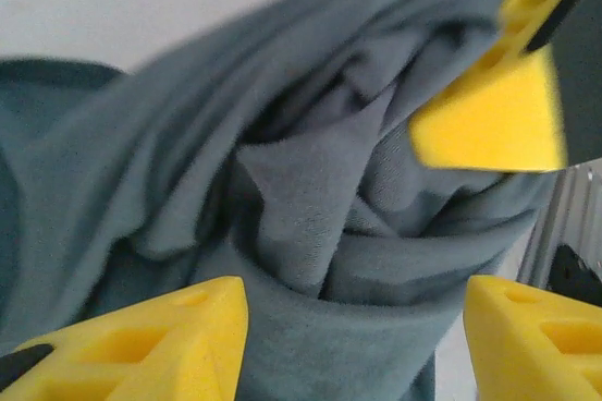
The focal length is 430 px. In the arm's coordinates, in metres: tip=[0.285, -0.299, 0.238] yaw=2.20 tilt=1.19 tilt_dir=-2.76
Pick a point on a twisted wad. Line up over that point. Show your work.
Twisted wad: at (327, 204)
Going straight down, the gripper lands at: (277, 342)
Gap right in the picture: about -0.004 m
Gap up in the picture: about 0.027 m
Picture right, in the arm's axes = (cos(yaw), sin(yaw)) = (cos(2.20), sin(2.20)) = (-0.589, 0.808)
Picture up, in the arm's axes = (-sin(yaw), cos(yaw)) = (-0.808, -0.589)
Move = gap right * picture right + gap up * picture up = -0.004 * (-0.589, 0.808) + 0.027 * (-0.808, -0.589) = (-0.019, -0.019) m
Goal = tip + move = (0.285, -0.299) + (-0.019, -0.019) = (0.266, -0.318) m
Distance to move = sqrt((-0.019)^2 + (-0.019)^2) = 0.027 m
Lined up before moving (within 0.02 m)? 0.027 >= 0.02, so no
